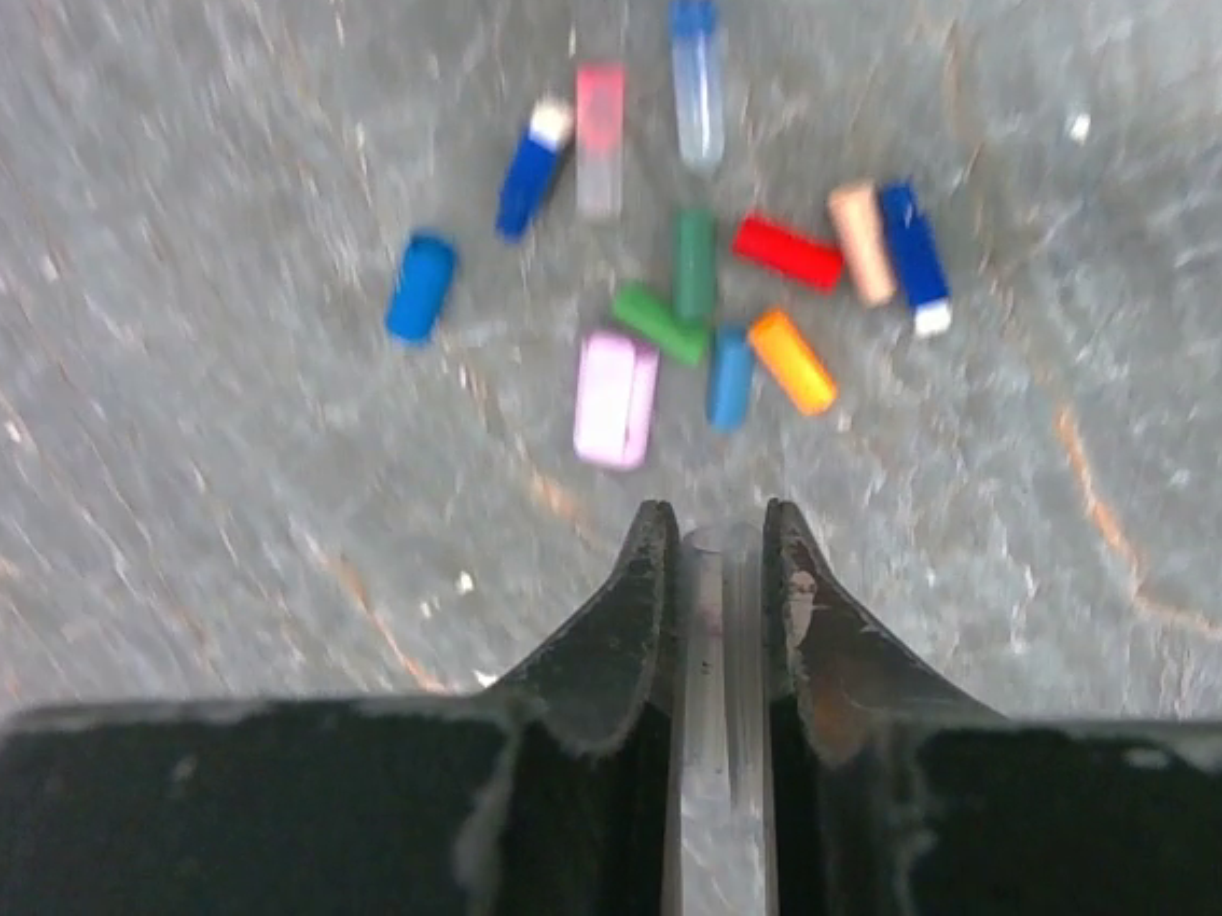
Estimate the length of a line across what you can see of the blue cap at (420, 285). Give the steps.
Actual span ~ 3.3 cm
Edge pixels: (403, 339), (436, 238)
Apparent span = sqrt((436 - 403)**2 + (339 - 238)**2) = 106 px
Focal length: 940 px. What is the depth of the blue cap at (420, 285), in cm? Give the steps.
Distance from the camera = focal length * actual span / apparent span = 940 * 3.3 / 106 = 29.3 cm
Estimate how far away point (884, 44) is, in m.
0.24
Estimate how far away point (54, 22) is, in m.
0.28
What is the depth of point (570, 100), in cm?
25.9
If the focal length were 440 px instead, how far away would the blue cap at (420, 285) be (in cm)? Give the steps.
Distance from the camera = focal length * actual span / apparent span = 440 * 3.3 / 106 = 13.7 cm
